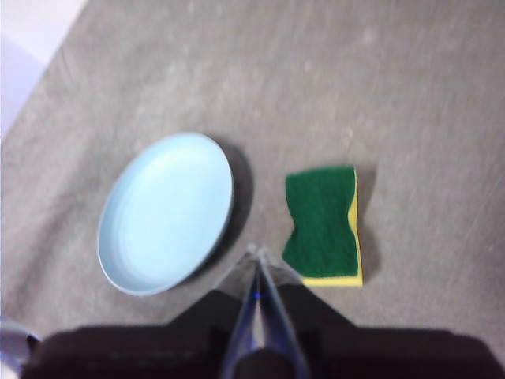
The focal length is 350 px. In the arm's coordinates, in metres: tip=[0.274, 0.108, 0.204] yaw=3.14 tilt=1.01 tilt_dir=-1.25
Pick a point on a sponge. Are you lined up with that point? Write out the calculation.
Sponge: at (323, 222)
Going straight down, the gripper lands at: (364, 339)
Error right in the image ≈ -0.014 m
Error up in the image ≈ 0.088 m
Image right, in the arm's axes = (cos(yaw), sin(yaw)) = (cos(3.14), sin(3.14)) = (-1.000, 0.002)
Image up, in the arm's axes = (-sin(yaw), cos(yaw)) = (-0.002, -1.000)
Move = error right × image right + error up × image up = -0.014 × (-1.000, 0.002) + 0.088 × (-0.002, -1.000) = (0.014, -0.088) m
Target = tip + move = (0.274, 0.108) + (0.014, -0.088) = (0.288, 0.020) m
Distance to move = √(0.014² + (-0.088)²) = 0.089 m
Lined up (within 0.02 m)? 0.089 ≥ 0.02, so no
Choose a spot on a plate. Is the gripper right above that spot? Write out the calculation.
Plate: at (166, 208)
Going straight down, the gripper lands at: (364, 339)
Error right in the image ≈ -0.216 m
Error up in the image ≈ 0.164 m
Image right, in the arm's axes = (cos(yaw), sin(yaw)) = (cos(3.14), sin(3.14)) = (-1.000, 0.002)
Image up, in the arm's axes = (-sin(yaw), cos(yaw)) = (-0.002, -1.000)
Move = error right × image right + error up × image up = -0.216 × (-1.000, 0.002) + 0.164 × (-0.002, -1.000) = (0.216, -0.164) m
Target = tip + move = (0.274, 0.108) + (0.216, -0.164) = (0.490, -0.056) m
Distance to move = √(0.216² + (-0.164)²) = 0.271 m
Lined up (within 0.02 m)? 0.271 ≥ 0.02, so no
